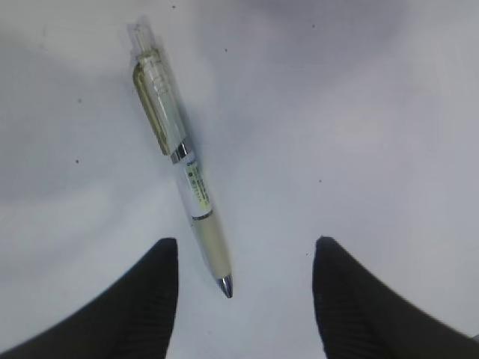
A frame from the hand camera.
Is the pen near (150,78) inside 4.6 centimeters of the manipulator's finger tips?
nope
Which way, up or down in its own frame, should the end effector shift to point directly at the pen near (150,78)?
up
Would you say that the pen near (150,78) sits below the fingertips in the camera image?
nope
